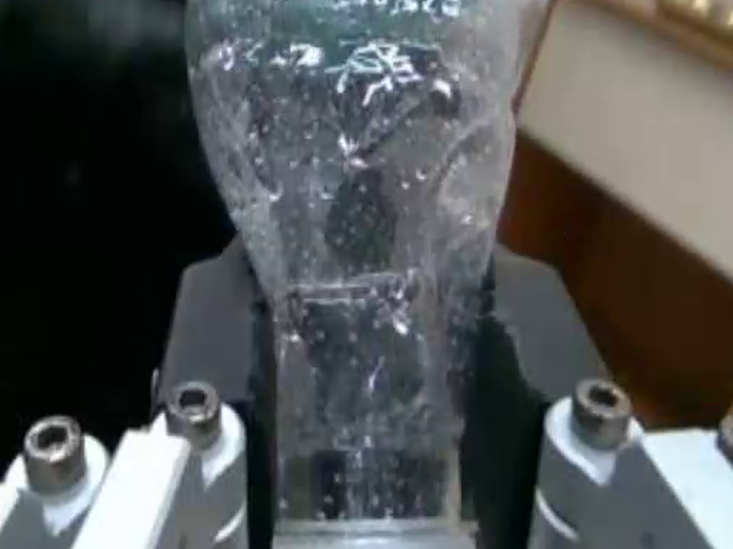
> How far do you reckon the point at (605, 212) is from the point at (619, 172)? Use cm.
roughly 34.8 cm
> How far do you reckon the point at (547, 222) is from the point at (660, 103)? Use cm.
roughly 30.1 cm
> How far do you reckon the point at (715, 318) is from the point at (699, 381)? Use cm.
roughly 7.7 cm
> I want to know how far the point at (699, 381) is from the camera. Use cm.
roughly 114.0 cm
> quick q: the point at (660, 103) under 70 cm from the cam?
nope
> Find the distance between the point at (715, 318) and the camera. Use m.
roughly 1.123 m
